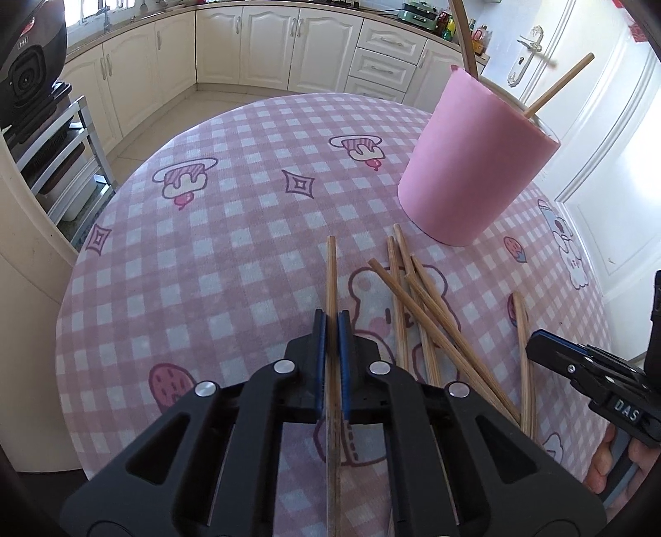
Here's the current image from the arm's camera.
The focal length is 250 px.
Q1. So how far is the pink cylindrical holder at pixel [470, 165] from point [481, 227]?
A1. 2.2 in

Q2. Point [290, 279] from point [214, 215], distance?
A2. 2.6 in

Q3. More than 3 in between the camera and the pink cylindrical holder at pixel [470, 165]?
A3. yes

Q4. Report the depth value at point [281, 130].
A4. 8.2 in

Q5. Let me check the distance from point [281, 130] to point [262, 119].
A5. 1.1 in

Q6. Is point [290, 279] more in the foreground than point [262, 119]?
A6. yes

